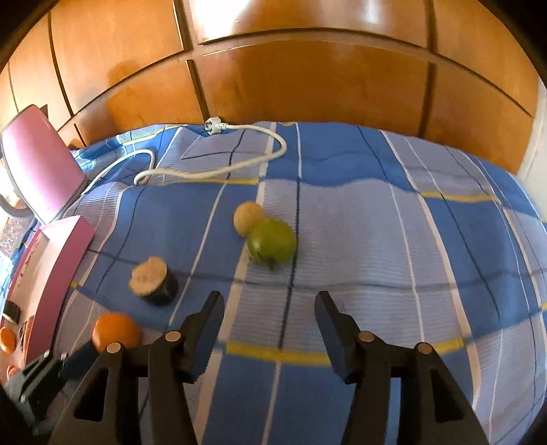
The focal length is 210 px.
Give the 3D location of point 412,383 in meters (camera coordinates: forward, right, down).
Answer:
(0.046, 0.050, 0.050)

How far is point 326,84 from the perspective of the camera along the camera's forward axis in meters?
0.248

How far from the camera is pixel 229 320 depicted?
127mm

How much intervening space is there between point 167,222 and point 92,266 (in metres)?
0.104

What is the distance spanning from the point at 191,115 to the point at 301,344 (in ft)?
1.255

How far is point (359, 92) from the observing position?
248 millimetres

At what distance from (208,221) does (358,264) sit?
0.421 feet

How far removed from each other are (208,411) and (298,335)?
0.241 feet

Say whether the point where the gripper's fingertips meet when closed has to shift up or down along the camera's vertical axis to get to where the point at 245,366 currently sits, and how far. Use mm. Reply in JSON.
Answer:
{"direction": "down", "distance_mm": 38}

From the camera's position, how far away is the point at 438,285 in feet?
0.381

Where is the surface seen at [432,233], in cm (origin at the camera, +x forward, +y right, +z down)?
(14.4, 14.4, -0.4)

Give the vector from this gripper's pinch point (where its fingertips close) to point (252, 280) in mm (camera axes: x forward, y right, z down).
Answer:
(14, -12, -7)

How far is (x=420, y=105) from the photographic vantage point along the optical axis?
0.230 metres

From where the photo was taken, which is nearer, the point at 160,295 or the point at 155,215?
the point at 160,295

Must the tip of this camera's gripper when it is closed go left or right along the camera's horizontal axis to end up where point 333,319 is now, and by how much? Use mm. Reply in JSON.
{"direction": "right", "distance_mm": 27}

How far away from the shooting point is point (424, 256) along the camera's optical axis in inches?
5.22

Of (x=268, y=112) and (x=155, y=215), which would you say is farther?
(x=268, y=112)

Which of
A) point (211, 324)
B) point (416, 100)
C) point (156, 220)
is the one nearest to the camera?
point (211, 324)

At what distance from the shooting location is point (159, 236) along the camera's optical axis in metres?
0.176

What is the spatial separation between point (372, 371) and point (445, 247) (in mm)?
147

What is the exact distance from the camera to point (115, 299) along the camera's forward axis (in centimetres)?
13.9

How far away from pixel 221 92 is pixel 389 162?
0.906 ft

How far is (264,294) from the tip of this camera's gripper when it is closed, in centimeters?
0.8

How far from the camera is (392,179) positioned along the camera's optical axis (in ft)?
0.611

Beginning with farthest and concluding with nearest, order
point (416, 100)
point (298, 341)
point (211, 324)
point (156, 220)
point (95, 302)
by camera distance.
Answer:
point (416, 100)
point (156, 220)
point (95, 302)
point (298, 341)
point (211, 324)

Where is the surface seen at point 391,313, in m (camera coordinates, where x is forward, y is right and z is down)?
(0.112, 0.079, 0.048)
